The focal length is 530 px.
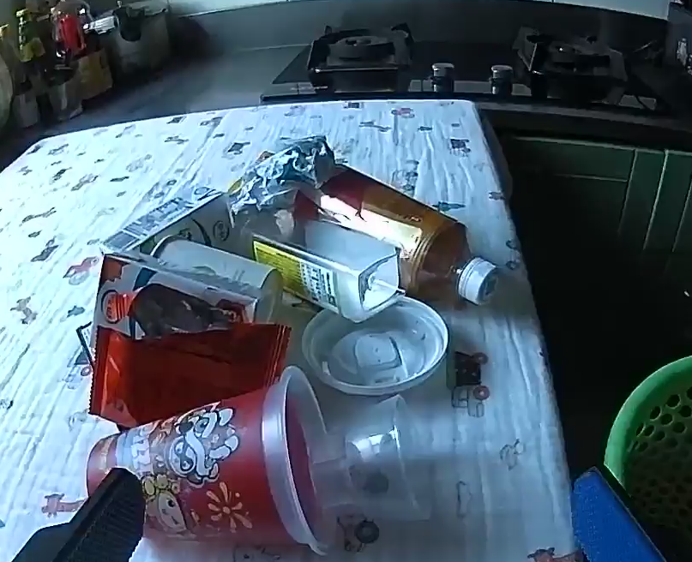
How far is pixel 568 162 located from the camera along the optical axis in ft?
2.66

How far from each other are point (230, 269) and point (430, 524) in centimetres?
20.9

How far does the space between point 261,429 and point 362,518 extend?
8.9 cm

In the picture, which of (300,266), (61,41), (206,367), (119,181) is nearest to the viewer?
(206,367)

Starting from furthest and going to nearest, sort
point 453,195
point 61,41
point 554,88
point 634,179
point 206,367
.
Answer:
1. point 61,41
2. point 554,88
3. point 634,179
4. point 453,195
5. point 206,367

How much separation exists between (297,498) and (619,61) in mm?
1031

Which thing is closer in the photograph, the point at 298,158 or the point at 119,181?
the point at 298,158

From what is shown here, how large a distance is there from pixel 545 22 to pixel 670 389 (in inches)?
42.83

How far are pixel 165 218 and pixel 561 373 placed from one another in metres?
0.98

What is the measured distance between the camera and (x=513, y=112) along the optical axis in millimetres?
788

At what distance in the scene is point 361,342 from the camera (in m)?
0.36

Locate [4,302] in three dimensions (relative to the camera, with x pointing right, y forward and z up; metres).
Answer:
(-0.344, 0.453, -0.015)

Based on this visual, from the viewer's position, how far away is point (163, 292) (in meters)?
0.29

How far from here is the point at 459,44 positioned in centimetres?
117.2

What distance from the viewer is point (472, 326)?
37.3 cm

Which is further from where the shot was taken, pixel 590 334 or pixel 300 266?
pixel 590 334

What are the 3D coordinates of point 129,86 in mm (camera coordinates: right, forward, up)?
(-513, 1129, 473)

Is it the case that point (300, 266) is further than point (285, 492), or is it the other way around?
point (300, 266)

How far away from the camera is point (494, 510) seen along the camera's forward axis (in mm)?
257

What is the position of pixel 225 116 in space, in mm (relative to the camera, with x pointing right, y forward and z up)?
(-190, 793, 261)

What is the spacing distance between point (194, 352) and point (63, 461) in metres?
0.13

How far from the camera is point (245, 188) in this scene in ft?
1.39

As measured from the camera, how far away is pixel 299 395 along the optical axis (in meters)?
0.25
